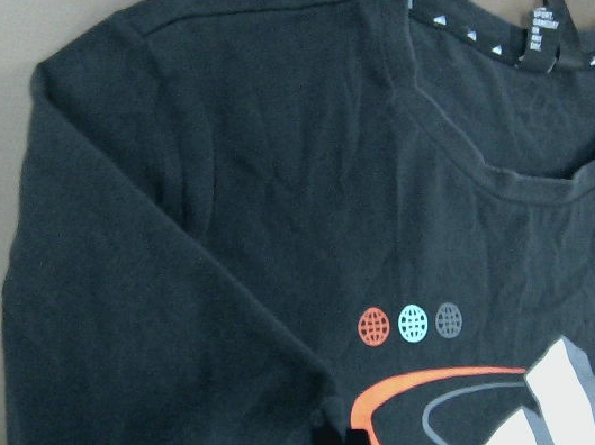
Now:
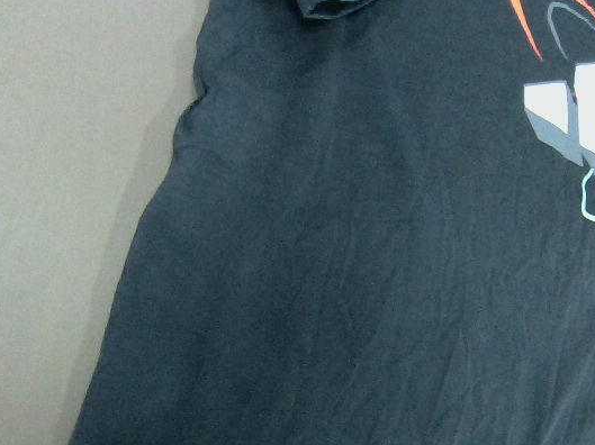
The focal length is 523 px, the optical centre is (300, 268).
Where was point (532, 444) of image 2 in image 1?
out of view
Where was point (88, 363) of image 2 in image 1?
out of view
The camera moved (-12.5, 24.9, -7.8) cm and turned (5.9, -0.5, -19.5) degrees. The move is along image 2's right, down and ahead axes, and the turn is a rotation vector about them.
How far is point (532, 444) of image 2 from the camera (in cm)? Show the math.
Same point in image 1: out of view, so can't triangulate
Estimated depth: about 31.8 cm
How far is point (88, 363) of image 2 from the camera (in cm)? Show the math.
Same point in image 1: out of view, so can't triangulate
Estimated depth: about 24.2 cm
